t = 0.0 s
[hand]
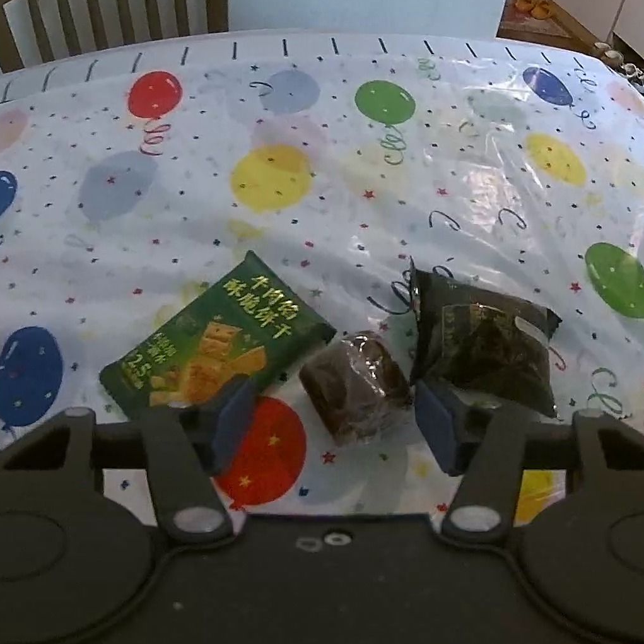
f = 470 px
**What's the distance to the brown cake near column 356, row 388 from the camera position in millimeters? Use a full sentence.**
Seen from the camera, the brown cake near column 356, row 388 lies at a depth of 156 mm.

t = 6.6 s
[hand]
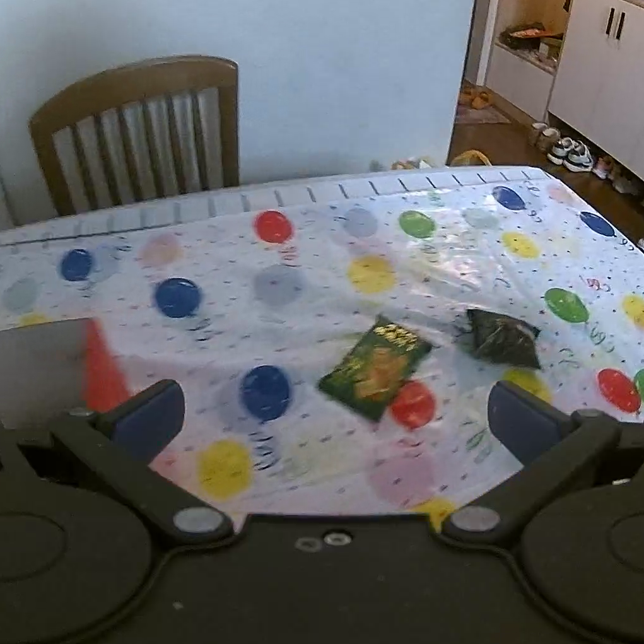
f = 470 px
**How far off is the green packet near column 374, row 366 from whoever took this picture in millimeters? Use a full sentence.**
The picture puts the green packet near column 374, row 366 at a depth of 350 mm.

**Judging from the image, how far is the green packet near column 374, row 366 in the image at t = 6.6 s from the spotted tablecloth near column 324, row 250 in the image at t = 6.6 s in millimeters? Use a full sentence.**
A straight line from the green packet near column 374, row 366 in the image at t = 6.6 s to the spotted tablecloth near column 324, row 250 in the image at t = 6.6 s would be 154 mm long.

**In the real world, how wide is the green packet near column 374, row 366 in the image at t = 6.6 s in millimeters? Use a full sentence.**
From the image, the width of the green packet near column 374, row 366 in the image at t = 6.6 s is estimated at 49 mm.

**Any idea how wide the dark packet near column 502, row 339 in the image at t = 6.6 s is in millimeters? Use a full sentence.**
In reality, the dark packet near column 502, row 339 in the image at t = 6.6 s is 41 mm wide.

